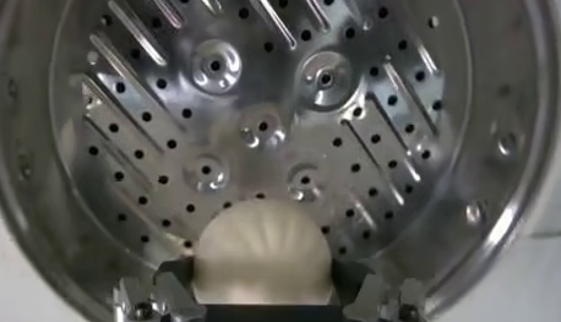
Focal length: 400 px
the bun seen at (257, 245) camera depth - 0.217 meters
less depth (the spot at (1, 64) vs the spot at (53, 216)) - the spot at (1, 64)
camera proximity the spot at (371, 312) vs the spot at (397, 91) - the spot at (371, 312)
